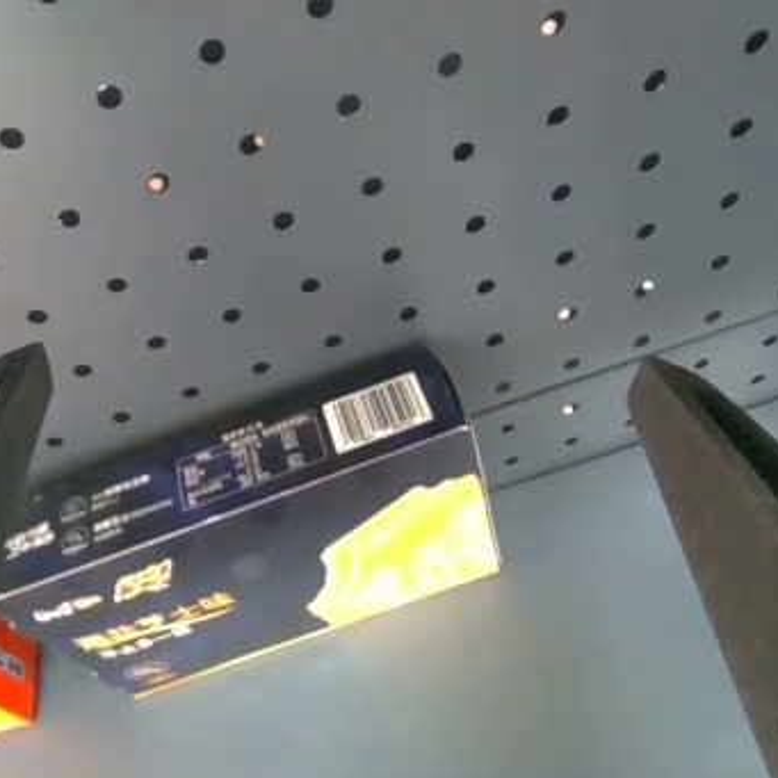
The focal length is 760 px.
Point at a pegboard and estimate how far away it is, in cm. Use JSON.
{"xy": [222, 192], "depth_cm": 19.6}
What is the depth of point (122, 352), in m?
0.231
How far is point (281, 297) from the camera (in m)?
0.225
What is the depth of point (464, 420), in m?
0.221
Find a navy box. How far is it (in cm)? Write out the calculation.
Position in the image: (293, 516)
Endpoints: (10, 618), (476, 451)
Size in the image = sqrt((476 - 10)^2 + (618 - 451)^2) = 495 px
Real size ≈ 15.6 cm
Distance = focal length * real size / size in the image = 760 * 15.6 / 495 = 24.0 cm
